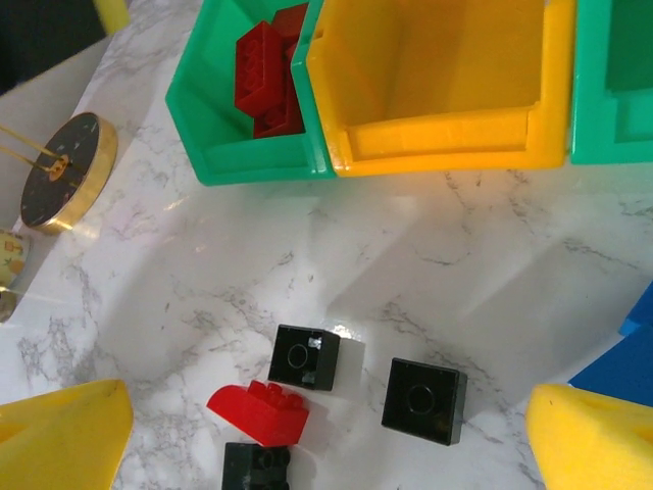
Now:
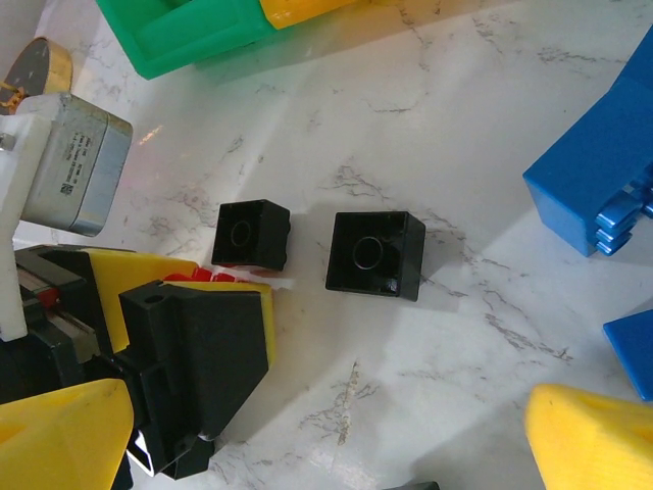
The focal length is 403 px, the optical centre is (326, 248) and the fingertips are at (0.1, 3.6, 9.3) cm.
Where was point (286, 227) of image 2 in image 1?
[336, 351]
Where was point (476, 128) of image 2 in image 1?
[512, 294]
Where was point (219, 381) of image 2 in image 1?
out of view
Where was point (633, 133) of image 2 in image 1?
out of view
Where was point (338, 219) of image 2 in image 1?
[393, 364]
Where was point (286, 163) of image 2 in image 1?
[335, 288]
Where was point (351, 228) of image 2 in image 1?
[405, 374]
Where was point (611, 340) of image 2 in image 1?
out of view
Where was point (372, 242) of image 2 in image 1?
[424, 391]
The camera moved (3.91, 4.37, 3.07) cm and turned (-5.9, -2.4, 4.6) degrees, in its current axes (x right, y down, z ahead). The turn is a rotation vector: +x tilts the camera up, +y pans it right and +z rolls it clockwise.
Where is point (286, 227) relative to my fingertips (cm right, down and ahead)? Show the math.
Same point in image 1: (336, 351)
Lens distortion: small
Without the rotation = (336, 351) rotated by (5.9, 2.4, -4.6) degrees = (359, 306)
Parallax in y = 306 − 227 = 79 px
Pixels from centre = 306 − 248 = 58 px
Depth = (focal length × move down − pixels from centre × move ahead) ÷ parallax = (403 × 4.37 − 58 × 3.07) ÷ 79 = (1761.11 − 178.06) ÷ 79 = 1583.05 ÷ 79 = 20.0 cm
Right of the camera = (x − centre x) × depth ÷ focal length = (286 − 326) × 20.0 ÷ 403 = -2.0 cm
Down from the camera = (y − centre y) × depth ÷ focal length = (227 − 248) × 20.0 ÷ 403 = -1.0 cm
Offset = (right, down, depth) − fingertips = (-2.0, -1.0, 20.0) − (0.1, 3.6, 9.3) = (-2.1, -4.6, 10.7) cm
Between the fingers? no
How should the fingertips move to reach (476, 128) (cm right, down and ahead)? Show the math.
Same point in image 1: (512, 294)
Lens distortion: small
Without the rotation = (512, 294) rotated by (5.9, 2.4, -4.6) degrees = (533, 237)
Parallax in y = 237 − 128 = 109 px
Pixels from centre = 237 − 248 = -11 px
Depth = (focal length × move down − pixels from centre × move ahead) ÷ parallax = (403 × 4.37 − (-11) × 3.07) ÷ 109 = (1761.11 − (-33.77)) ÷ 109 = 1794.88 ÷ 109 = 16.5 cm
Right of the camera = (x − centre x) × depth ÷ focal length = (476 − 326) × 16.5 ÷ 403 = 6.1 cm
Down from the camera = (y − centre y) × depth ÷ focal length = (128 − 248) × 16.5 ÷ 403 = -4.9 cm
Offset = (right, down, depth) − fingertips = (6.1, -4.9, 16.5) − (0.1, 3.6, 9.3) = (6.0, -8.5, 7.2) cm
Between the fingers? no
